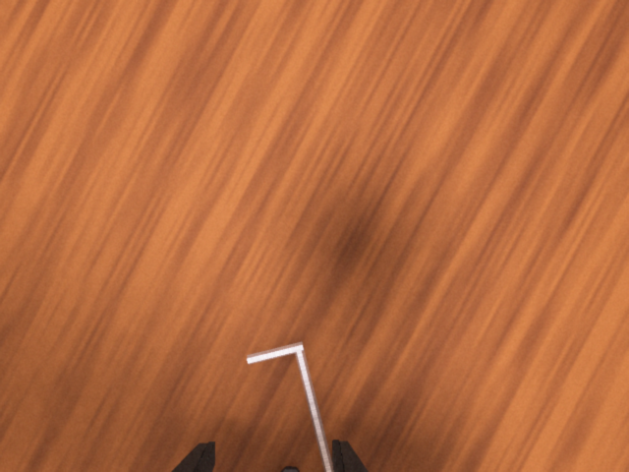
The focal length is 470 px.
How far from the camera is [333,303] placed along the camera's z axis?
19.8 cm

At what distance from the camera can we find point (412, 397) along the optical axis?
0.198 metres

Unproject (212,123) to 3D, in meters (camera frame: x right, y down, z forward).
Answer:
(-0.043, -0.048, 0.198)

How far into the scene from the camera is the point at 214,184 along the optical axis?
7.81 inches

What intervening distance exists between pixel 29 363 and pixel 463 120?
211mm

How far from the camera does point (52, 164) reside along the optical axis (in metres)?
0.199

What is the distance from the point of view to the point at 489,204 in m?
0.197

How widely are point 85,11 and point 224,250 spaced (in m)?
0.117

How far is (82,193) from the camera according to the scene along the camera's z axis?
0.199 metres

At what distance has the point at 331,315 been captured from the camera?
198mm

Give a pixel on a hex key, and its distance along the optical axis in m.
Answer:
(308, 392), 0.195 m

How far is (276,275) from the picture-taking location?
198 millimetres

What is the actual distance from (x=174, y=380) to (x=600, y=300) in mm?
183

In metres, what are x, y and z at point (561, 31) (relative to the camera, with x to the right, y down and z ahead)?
(0.104, -0.086, 0.196)

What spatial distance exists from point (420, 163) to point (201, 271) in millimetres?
103
